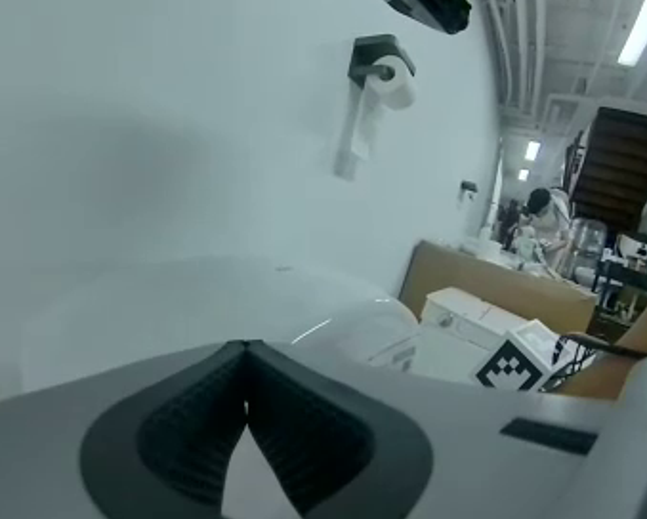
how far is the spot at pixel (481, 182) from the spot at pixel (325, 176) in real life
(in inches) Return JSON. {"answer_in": 120.7}
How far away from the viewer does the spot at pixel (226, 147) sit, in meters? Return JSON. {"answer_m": 0.390}
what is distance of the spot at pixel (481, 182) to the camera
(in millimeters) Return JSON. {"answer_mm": 3074}
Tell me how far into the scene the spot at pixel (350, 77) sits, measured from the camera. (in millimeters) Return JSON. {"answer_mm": 590}
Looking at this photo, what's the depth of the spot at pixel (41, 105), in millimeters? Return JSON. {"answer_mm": 174}
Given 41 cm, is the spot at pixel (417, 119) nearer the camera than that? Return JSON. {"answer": false}
